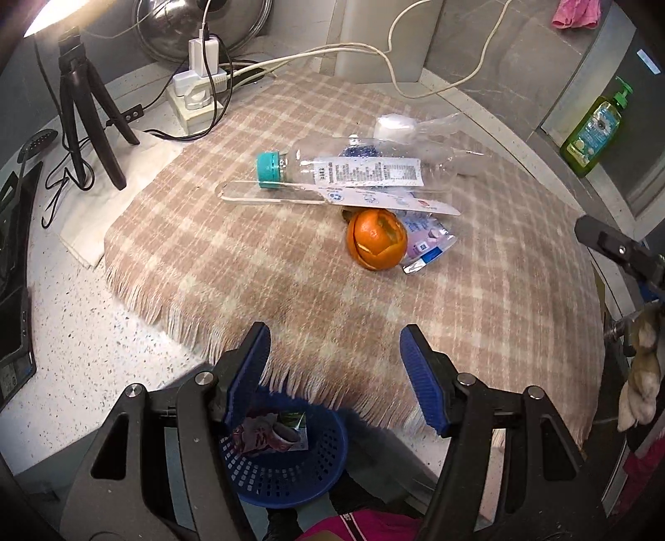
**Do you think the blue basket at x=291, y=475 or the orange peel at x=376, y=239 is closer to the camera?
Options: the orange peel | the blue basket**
the orange peel

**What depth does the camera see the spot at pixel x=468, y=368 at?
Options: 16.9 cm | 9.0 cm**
16.9 cm

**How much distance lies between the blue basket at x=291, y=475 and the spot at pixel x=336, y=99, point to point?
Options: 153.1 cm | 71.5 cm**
71.5 cm

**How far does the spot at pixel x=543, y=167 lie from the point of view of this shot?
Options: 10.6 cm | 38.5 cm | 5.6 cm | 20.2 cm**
38.5 cm

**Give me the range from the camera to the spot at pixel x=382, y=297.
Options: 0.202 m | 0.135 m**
0.202 m

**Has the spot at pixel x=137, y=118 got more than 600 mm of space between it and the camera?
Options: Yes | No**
No

